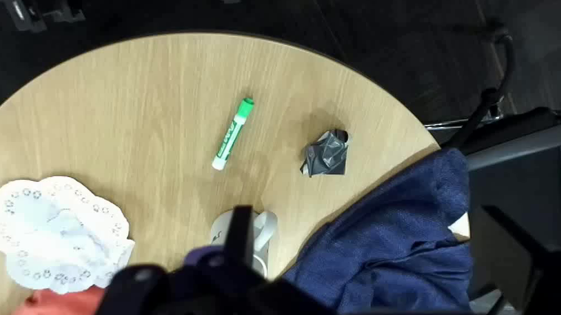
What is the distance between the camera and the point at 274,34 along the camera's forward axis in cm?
133.1

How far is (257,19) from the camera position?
4.287 feet

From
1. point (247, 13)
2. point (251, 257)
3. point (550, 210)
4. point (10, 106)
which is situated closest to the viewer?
point (251, 257)

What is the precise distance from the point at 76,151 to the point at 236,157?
234 mm

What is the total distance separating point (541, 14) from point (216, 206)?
1334mm

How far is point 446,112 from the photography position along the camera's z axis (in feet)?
4.901

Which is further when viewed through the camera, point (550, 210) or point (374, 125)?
point (550, 210)

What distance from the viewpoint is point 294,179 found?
2.141ft

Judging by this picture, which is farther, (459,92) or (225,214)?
(459,92)

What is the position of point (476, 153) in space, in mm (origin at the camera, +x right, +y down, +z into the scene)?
(408, -7, 842)

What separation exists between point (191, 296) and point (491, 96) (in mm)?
1102

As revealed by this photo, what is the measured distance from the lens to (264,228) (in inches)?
23.23

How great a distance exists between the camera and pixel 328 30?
1.341 m

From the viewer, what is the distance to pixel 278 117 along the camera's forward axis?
0.604 meters

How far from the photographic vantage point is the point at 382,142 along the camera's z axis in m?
0.633

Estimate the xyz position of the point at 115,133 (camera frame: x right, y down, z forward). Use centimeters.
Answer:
(-24.1, -3.4, 60.0)

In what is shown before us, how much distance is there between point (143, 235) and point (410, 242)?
0.445 m

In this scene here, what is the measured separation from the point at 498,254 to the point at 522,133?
917 mm

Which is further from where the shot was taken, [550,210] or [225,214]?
[550,210]

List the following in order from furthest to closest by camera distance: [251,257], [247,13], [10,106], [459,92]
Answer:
[459,92]
[247,13]
[10,106]
[251,257]

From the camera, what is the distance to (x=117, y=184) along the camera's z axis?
2.086 feet

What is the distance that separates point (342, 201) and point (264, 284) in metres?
0.593

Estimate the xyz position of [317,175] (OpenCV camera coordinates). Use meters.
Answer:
(0.059, 0.029, 0.652)
